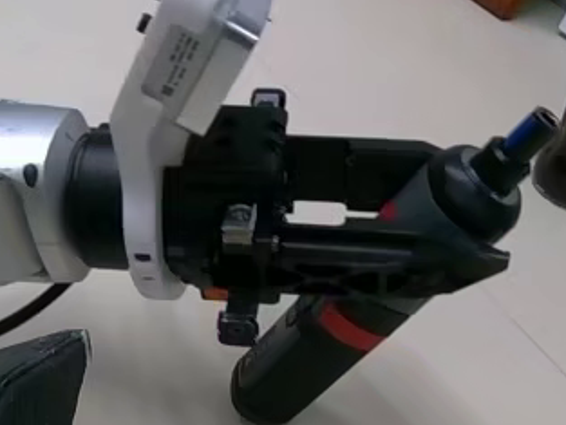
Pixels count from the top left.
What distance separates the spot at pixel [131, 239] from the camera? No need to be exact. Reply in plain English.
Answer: 8 inches or so.
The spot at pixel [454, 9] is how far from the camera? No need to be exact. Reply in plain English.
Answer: It's about 28 inches away.
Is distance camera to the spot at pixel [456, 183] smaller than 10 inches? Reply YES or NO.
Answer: YES
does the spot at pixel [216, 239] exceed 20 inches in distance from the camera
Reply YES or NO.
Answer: NO
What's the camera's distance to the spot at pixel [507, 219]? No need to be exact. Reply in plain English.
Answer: 8 inches.
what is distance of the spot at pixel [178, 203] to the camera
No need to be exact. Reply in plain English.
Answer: The spot at pixel [178, 203] sits about 8 inches away.
